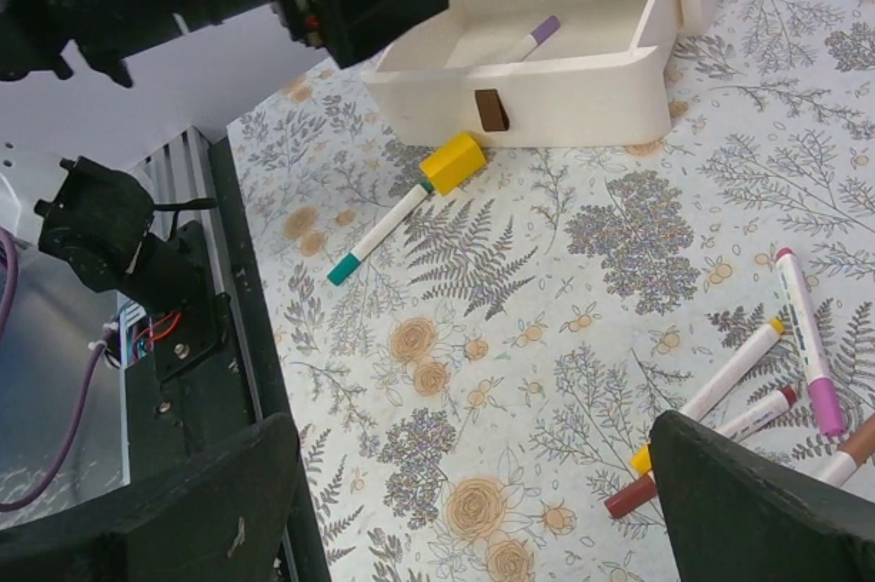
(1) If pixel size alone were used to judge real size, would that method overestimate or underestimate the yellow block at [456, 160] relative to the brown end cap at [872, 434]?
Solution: underestimate
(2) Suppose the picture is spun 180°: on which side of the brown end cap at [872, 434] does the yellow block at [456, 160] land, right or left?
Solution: right
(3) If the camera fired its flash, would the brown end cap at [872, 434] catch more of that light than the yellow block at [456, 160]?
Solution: yes
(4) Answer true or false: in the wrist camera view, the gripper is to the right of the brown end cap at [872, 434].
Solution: false
